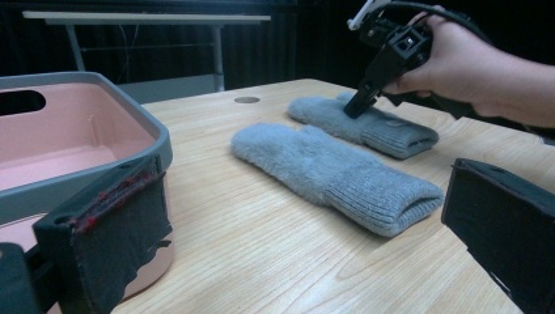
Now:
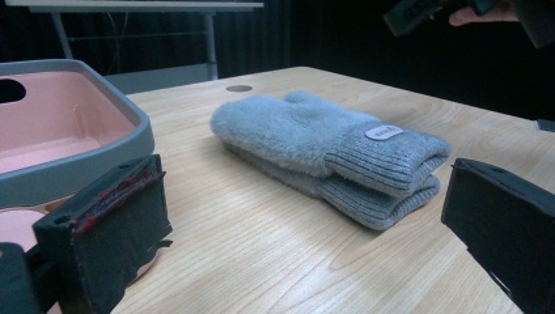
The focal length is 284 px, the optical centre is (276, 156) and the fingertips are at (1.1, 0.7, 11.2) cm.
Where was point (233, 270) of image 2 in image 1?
[244, 277]
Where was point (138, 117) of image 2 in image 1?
[157, 129]
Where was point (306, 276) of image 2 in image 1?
[315, 285]
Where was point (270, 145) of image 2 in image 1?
[280, 168]
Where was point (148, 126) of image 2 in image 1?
[167, 139]
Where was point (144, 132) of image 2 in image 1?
[163, 145]
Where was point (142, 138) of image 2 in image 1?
[161, 150]
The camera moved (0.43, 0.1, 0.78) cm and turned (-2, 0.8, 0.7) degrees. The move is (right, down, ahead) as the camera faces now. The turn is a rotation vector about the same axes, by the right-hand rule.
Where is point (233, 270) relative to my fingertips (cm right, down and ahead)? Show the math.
In image 1: (244, 277)
Lens distortion: small
With the camera's turn undone = (244, 277) rotated by (2, -0.8, -0.7) degrees = (242, 266)
Disparity in x = 242 − 233 = 9 px, too small to triangulate
Depth by eye ≈ 17.4 cm
Right of the camera = (x − centre x) × depth / focal length = (233 − 276) × 17.4 / 284 = -2.6 cm
Down from the camera = (y − centre y) × depth / focal length = (270 − 156) × 17.4 / 284 = 7.0 cm
From the fingertips = (right, down, depth) − fingertips = (-2.6, 7.0, 17.4) − (1.1, 0.7, 11.2) = (-3.7, 6.3, 6.2) cm
Would the fingertips close on that exact spot? no
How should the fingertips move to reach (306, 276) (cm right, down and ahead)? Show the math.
In image 1: (315, 285)
Lens distortion: small
With the camera's turn undone = (315, 285) rotated by (2, -0.8, -0.7) degrees = (312, 273)
Disparity in x = 312 − 306 = 6 px, too small to triangulate
Depth by eye ≈ 17.1 cm
Right of the camera = (x − centre x) × depth / focal length = (306 − 276) × 17.1 / 284 = 1.8 cm
Down from the camera = (y − centre y) × depth / focal length = (276 − 156) × 17.1 / 284 = 7.2 cm
From the fingertips = (right, down, depth) − fingertips = (1.8, 7.2, 17.1) − (1.1, 0.7, 11.2) = (0.7, 6.5, 5.9) cm
Would the fingertips close on that exact spot? no
